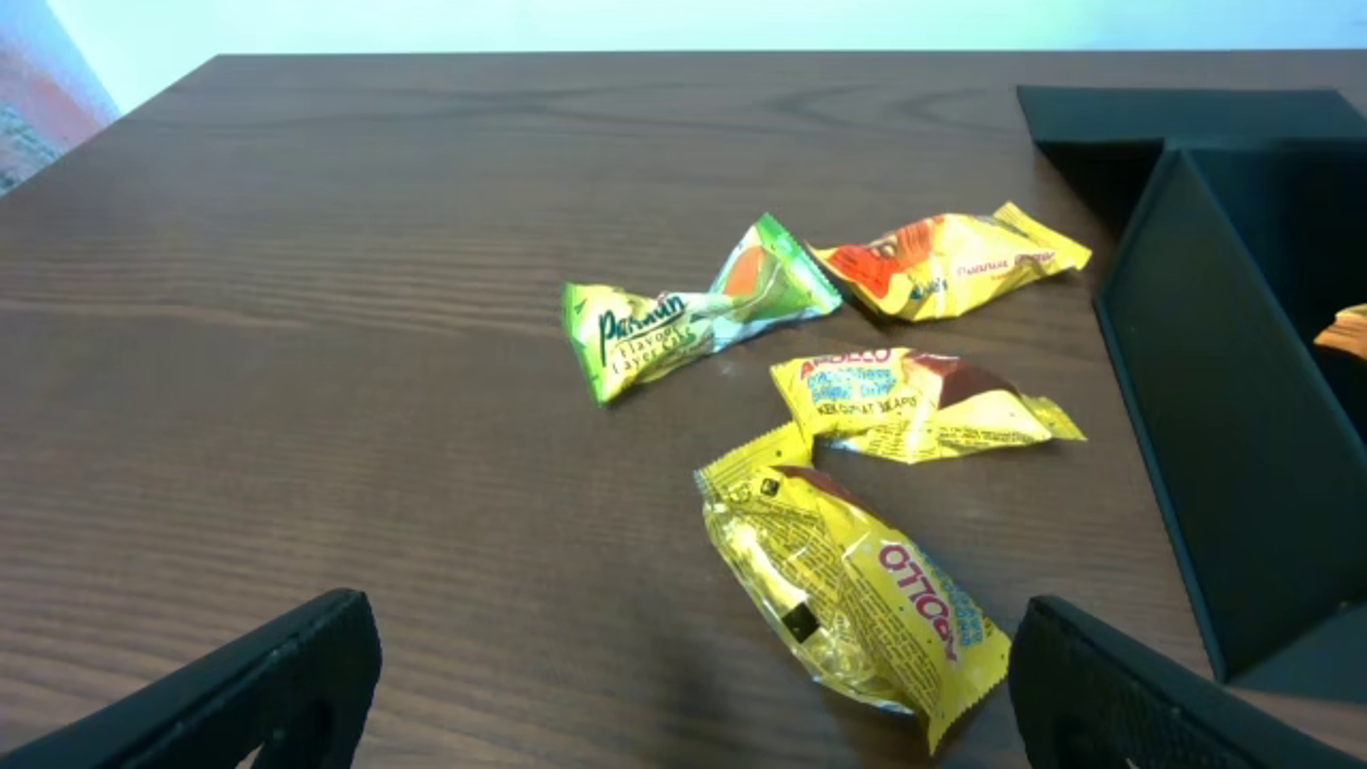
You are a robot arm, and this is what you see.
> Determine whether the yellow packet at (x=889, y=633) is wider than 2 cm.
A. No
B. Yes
B.
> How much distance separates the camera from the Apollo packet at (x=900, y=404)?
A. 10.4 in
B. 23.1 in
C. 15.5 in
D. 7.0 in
A.
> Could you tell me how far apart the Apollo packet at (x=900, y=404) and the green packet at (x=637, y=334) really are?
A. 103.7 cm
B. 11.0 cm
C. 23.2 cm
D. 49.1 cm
B.
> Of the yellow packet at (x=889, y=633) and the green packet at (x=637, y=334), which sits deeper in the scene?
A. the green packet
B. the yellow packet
A.
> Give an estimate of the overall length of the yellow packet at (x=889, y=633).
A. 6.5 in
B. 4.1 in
B.
